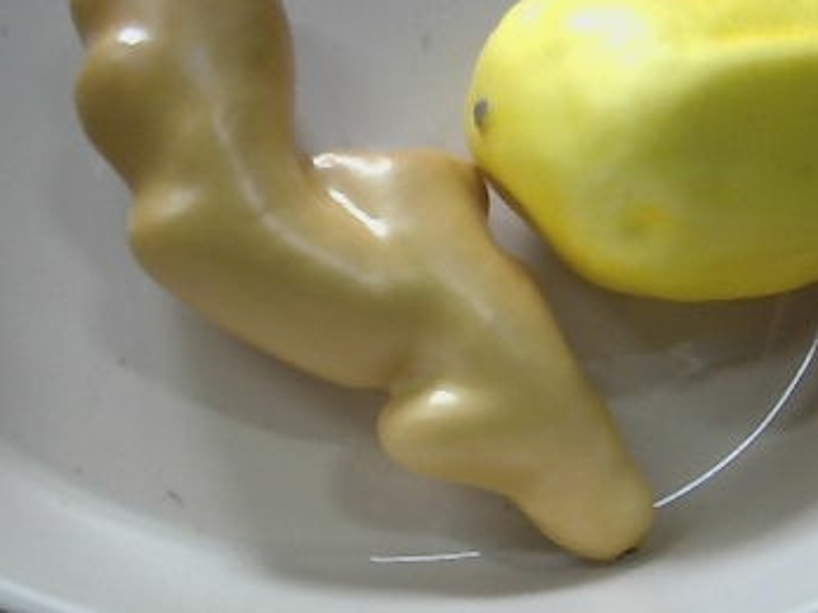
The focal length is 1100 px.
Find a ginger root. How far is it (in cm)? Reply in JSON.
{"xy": [350, 239], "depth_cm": 18.1}
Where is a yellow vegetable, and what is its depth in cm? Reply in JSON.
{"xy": [748, 121], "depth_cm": 17.9}
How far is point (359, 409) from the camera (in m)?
0.205
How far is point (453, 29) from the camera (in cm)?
21.6
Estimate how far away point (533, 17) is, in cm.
19.3
